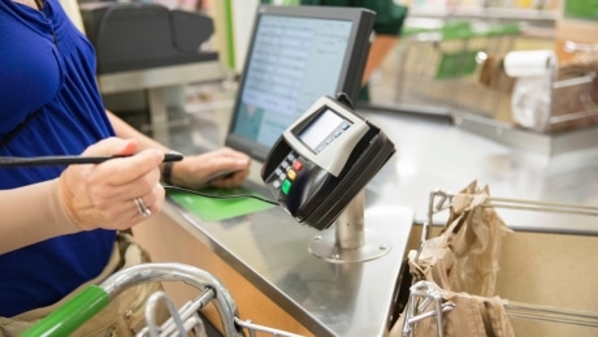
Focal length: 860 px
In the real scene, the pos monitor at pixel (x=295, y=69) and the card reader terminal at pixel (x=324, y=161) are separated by 0.42 m, point to point.
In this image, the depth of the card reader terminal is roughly 1.24 m.
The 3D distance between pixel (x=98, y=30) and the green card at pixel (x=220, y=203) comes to 0.70 m.
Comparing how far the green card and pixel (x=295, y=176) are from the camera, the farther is the green card.
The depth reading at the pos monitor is 1.62 m.
